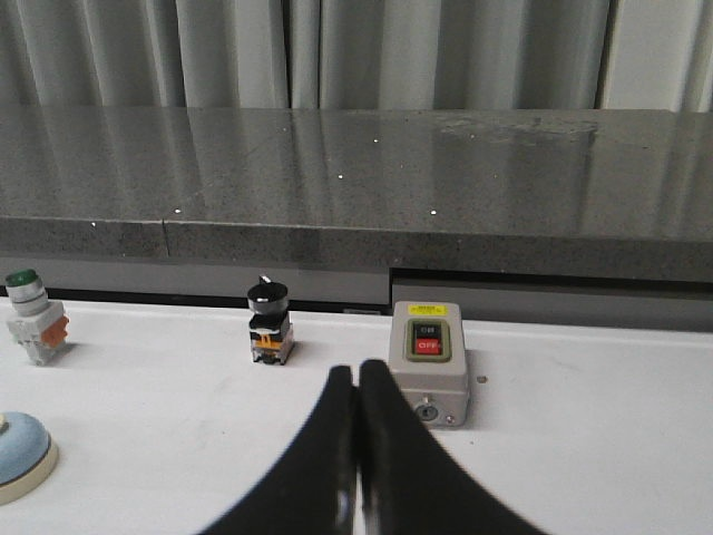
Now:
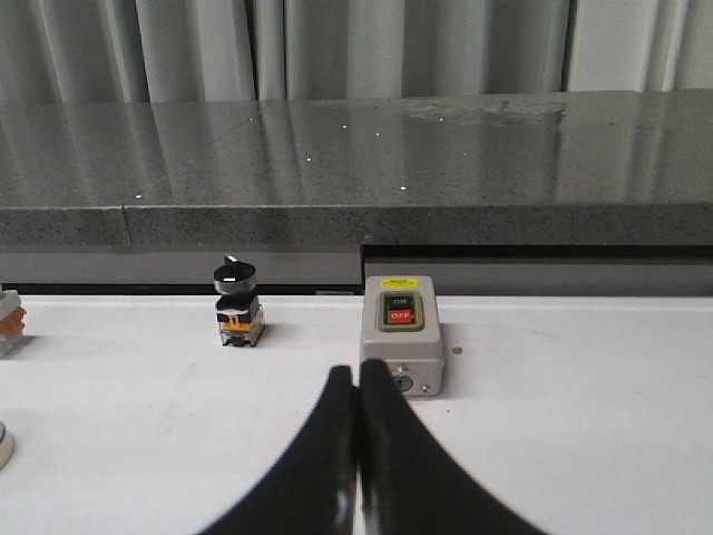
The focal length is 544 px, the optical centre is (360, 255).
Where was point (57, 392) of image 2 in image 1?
[98, 402]
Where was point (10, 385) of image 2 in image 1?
[54, 392]
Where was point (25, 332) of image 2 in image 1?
[67, 340]
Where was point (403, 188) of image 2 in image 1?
[433, 213]
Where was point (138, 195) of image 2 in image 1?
[177, 209]
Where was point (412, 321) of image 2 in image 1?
[439, 352]
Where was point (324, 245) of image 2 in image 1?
[354, 266]
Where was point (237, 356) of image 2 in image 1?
[268, 373]
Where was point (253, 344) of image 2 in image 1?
[283, 363]
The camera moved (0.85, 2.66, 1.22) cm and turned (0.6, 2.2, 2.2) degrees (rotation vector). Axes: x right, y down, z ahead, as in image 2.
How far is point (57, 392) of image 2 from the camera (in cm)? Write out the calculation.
Match in image 1: (98, 402)
Lens distortion: small
Corrected for the turn = (98, 402) rotated by (-0.6, -2.2, -2.2) degrees = (77, 422)
Parallax in y = 422 - 392 = 30 px
Pixels from centre = 422 - 255 = 167 px
Depth = (focal length * move down - pixels from centre * move ahead) / parallax = (544 * 2.66 - 167 * 1.22) / 30 = (1447.04 - 203.74) / 30 = 1243.3 / 30 = 41.4 cm
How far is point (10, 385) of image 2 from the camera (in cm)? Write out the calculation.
Match in image 1: (54, 392)
Lens distortion: small
Corrected for the turn = (54, 392) rotated by (-0.6, -2.2, -2.2) degrees = (31, 414)
Parallax in y = 414 - 385 = 29 px
Pixels from centre = 414 - 255 = 159 px
Depth = (focal length * move down - pixels from centre * move ahead) / parallax = (544 * 2.66 - 159 * 1.22) / 29 = (1447.04 - 193.98) / 29 = 1253.06 / 29 = 43.2 cm
